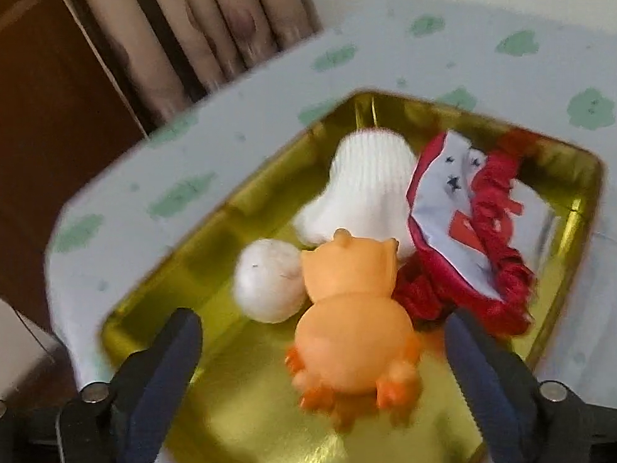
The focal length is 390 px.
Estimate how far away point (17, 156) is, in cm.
64.0
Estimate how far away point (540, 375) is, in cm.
15.2
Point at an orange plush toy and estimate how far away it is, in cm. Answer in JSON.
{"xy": [354, 340], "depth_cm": 14.8}
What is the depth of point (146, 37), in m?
0.59
